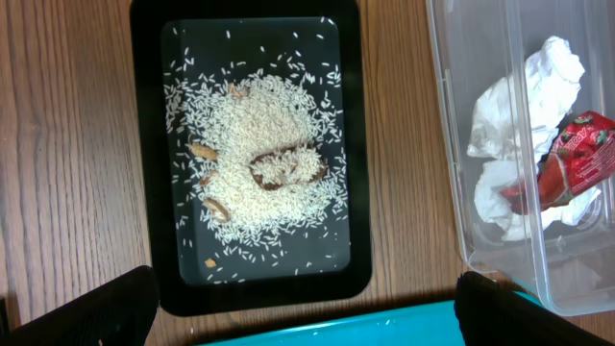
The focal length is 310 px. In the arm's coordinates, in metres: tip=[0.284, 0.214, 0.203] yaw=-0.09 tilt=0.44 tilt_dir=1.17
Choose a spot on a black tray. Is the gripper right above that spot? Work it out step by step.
Black tray: pixel (338, 274)
Where the gripper would land: (276, 201)
Error right in the image: about 0.062 m
Error up in the image: about -0.074 m
Image right, in the arm's axes = (cos(yaw), sin(yaw)) = (cos(-0.09), sin(-0.09)) = (0.996, -0.090)
Image up, in the arm's axes = (-sin(yaw), cos(yaw)) = (0.090, 0.996)
Move = error right * image right + error up * image up = 0.062 * (0.996, -0.090) + (-0.074) * (0.090, 0.996) = (0.055, -0.079) m
Goal = tip + move = (0.284, 0.214) + (0.055, -0.079) = (0.339, 0.135) m
Distance to move = sqrt(0.055^2 + (-0.079)^2) = 0.096 m
Lined up (within 0.02 m)? 0.096 >= 0.02, so no
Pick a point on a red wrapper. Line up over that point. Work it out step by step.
Red wrapper: pixel (579, 164)
Where the gripper would land: (276, 201)
Error right in the image: about 0.293 m
Error up in the image: about 0.039 m
Image right, in the arm's axes = (cos(yaw), sin(yaw)) = (cos(-0.09), sin(-0.09)) = (0.996, -0.090)
Image up, in the arm's axes = (-sin(yaw), cos(yaw)) = (0.090, 0.996)
Move = error right * image right + error up * image up = 0.293 * (0.996, -0.090) + 0.039 * (0.090, 0.996) = (0.295, 0.012) m
Goal = tip + move = (0.284, 0.214) + (0.295, 0.012) = (0.579, 0.226) m
Distance to move = sqrt(0.295^2 + 0.012^2) = 0.295 m
Lined up before the move (within 0.02 m)? 0.295 >= 0.02, so no
